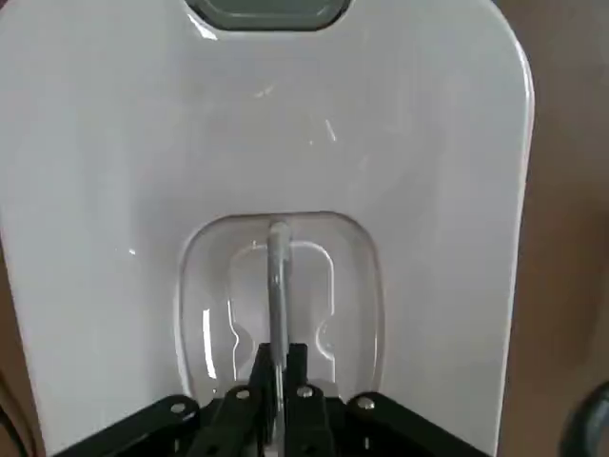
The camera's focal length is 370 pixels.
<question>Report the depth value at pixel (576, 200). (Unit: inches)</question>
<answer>about 14.1 inches</answer>
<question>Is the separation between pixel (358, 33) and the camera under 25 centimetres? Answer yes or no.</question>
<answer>yes</answer>
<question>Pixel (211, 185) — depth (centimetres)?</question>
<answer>about 15.1 centimetres</answer>
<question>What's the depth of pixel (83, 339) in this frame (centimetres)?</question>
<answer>about 15.6 centimetres</answer>
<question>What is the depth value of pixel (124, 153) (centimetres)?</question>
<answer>about 14.3 centimetres</answer>
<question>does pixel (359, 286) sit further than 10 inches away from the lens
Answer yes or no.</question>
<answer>no</answer>
